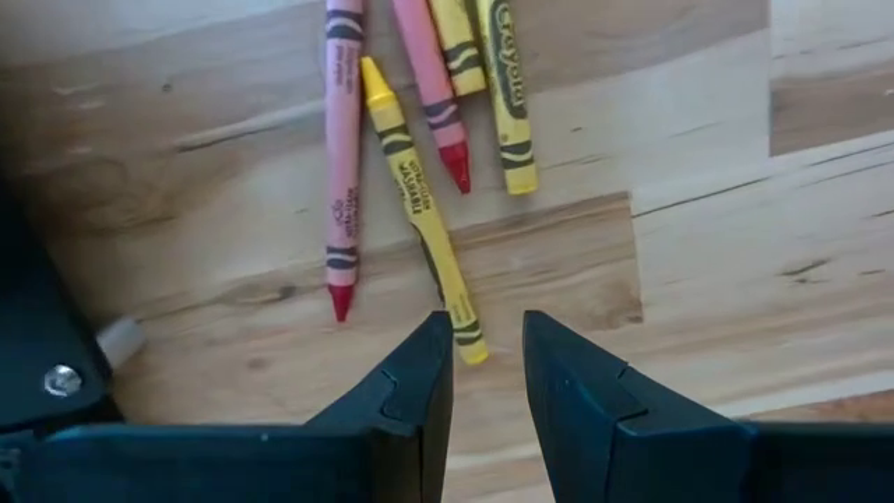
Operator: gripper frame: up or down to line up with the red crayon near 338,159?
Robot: up
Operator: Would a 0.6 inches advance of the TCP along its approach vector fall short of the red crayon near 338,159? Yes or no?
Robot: yes
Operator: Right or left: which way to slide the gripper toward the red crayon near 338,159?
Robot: left
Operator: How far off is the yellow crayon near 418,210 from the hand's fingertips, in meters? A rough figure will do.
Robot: 0.04 meters
